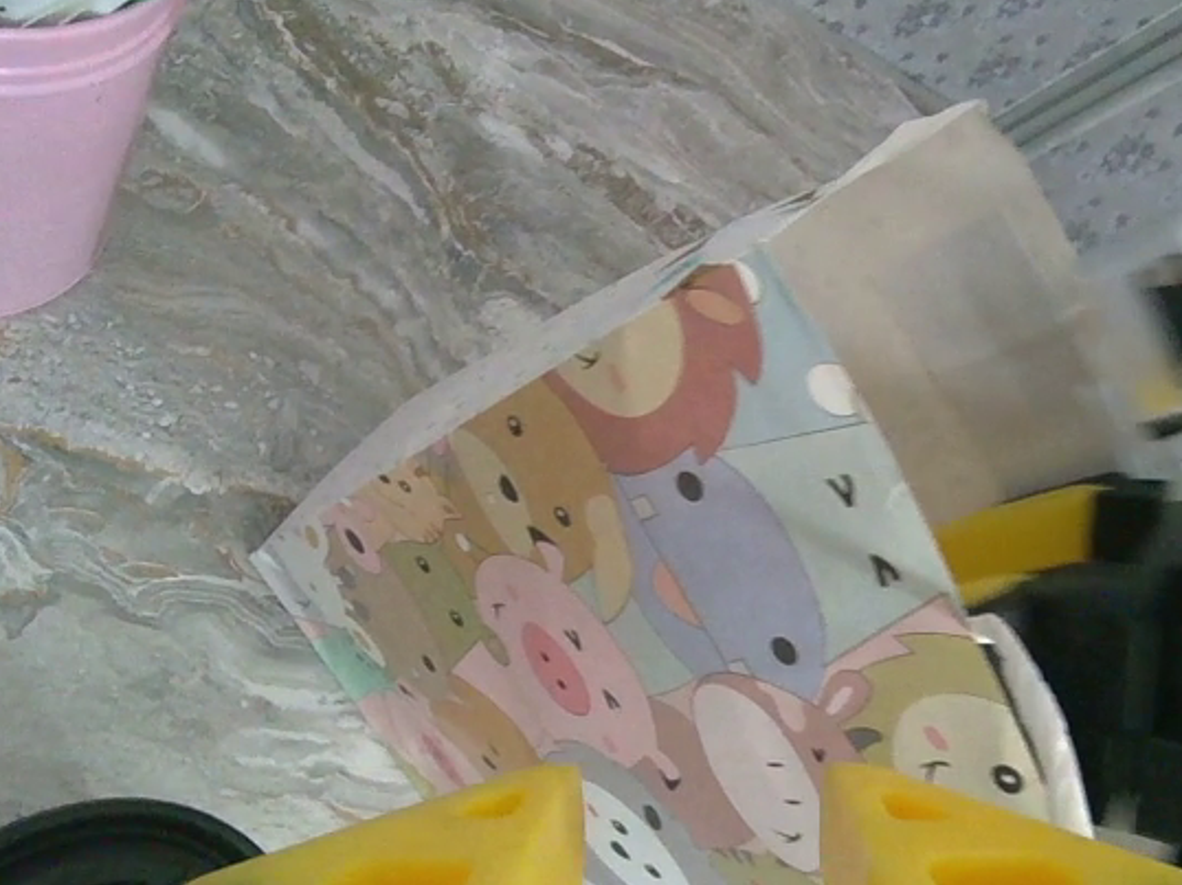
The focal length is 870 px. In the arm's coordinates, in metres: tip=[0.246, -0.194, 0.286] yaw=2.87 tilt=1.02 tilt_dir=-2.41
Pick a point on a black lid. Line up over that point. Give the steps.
Black lid: at (67, 875)
Where the gripper would land: (170, 801)
Gap right in the image: about -0.038 m
Gap up in the image: about -0.014 m
Image right, in the arm's axes = (cos(yaw), sin(yaw)) = (cos(2.87), sin(2.87)) = (-0.963, 0.268)
Image up, in the arm's axes = (-sin(yaw), cos(yaw)) = (-0.268, -0.963)
Move = gap right * image right + gap up * image up = -0.038 * (-0.963, 0.268) + (-0.014) * (-0.268, -0.963) = (0.040, 0.003) m
Goal = tip + move = (0.246, -0.194) + (0.040, 0.003) = (0.286, -0.191) m
Distance to move = sqrt(0.040^2 + 0.003^2) = 0.040 m
Lined up already (within 0.02 m)? 0.040 >= 0.02, so no
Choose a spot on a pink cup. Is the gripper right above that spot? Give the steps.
Pink cup: at (60, 91)
Where the gripper would land: (170, 801)
Gap right in the image: about -0.077 m
Gap up in the image: about 0.152 m
Image right, in the arm's axes = (cos(yaw), sin(yaw)) = (cos(2.87), sin(2.87)) = (-0.963, 0.268)
Image up, in the arm's axes = (-sin(yaw), cos(yaw)) = (-0.268, -0.963)
Move = gap right * image right + gap up * image up = -0.077 * (-0.963, 0.268) + 0.152 * (-0.268, -0.963) = (0.033, -0.167) m
Goal = tip + move = (0.246, -0.194) + (0.033, -0.167) = (0.279, -0.361) m
Distance to move = sqrt(0.033^2 + (-0.167)^2) = 0.170 m
Lined up (within 0.02 m)? 0.170 >= 0.02, so no
